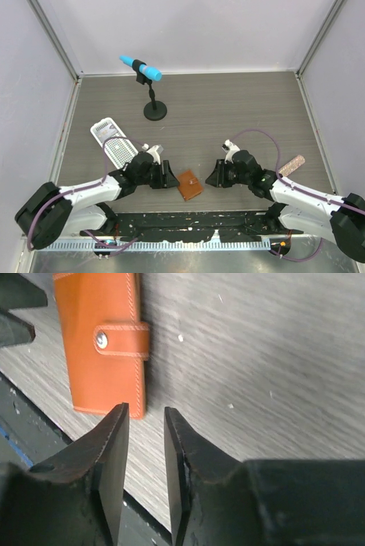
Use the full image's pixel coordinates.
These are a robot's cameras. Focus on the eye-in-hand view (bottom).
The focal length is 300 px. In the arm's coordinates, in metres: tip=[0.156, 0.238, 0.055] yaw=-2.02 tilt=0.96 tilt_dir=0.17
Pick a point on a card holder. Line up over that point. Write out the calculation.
Card holder: at (99, 360)
Going straight down, the gripper lands at: (191, 398)
Offset right in the picture: about -0.063 m
Offset up in the picture: about 0.021 m
Picture right, in the arm's axes = (cos(yaw), sin(yaw)) = (cos(-2.02), sin(-2.02)) = (-0.434, -0.901)
Picture up, in the arm's axes = (-sin(yaw), cos(yaw)) = (0.901, -0.434)
Move = offset right * picture right + offset up * picture up = -0.063 * (-0.434, -0.901) + 0.021 * (0.901, -0.434) = (0.046, 0.048) m
Goal = tip + move = (0.156, 0.238) + (0.046, 0.048) = (0.202, 0.286) m
Length of the move = sqrt(0.046^2 + 0.048^2) = 0.066 m
Lined up to begin with (within 0.02 m)? 0.066 >= 0.02, so no
